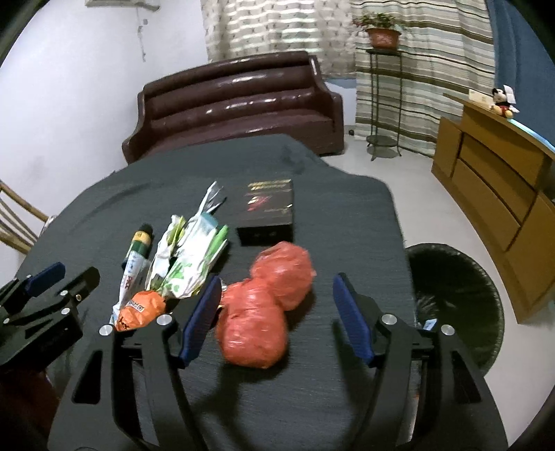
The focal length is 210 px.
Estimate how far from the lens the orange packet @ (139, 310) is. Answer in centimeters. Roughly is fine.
Around 12 centimeters
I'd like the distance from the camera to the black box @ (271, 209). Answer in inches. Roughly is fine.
Around 9 inches
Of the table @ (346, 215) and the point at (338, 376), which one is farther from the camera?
The table @ (346, 215)
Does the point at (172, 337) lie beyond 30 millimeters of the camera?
Yes
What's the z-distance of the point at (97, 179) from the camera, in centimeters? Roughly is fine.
Around 133 centimeters
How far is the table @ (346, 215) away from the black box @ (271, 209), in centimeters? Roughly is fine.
Around 8 centimeters
